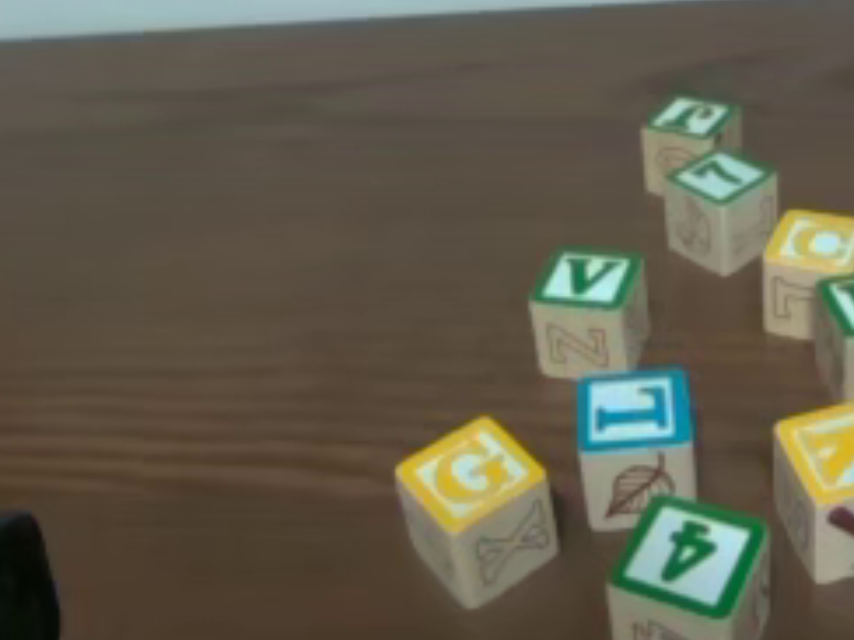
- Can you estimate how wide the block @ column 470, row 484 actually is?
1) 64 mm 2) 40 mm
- 2)
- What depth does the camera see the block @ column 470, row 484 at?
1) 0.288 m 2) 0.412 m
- 1)
